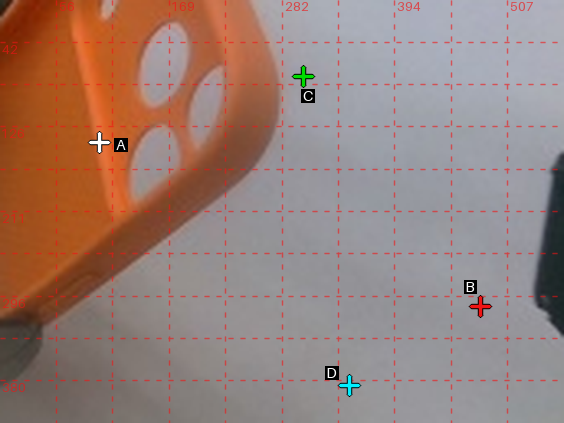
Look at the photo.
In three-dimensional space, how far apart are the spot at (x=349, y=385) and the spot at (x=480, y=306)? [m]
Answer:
0.047m.
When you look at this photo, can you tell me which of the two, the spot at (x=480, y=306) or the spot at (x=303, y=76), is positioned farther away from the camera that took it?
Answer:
The spot at (x=303, y=76).
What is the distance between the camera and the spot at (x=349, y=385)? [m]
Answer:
0.221m.
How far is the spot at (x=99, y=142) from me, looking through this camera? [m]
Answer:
0.143m.
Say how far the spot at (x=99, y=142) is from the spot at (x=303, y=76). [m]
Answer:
0.163m.
